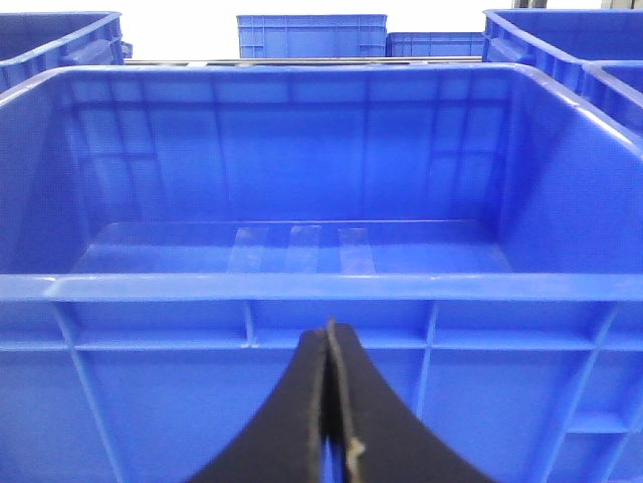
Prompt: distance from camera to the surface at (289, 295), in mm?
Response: 173 mm

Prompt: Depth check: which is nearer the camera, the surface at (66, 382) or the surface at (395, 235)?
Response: the surface at (66, 382)

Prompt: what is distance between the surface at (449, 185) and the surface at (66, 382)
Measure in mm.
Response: 392 mm

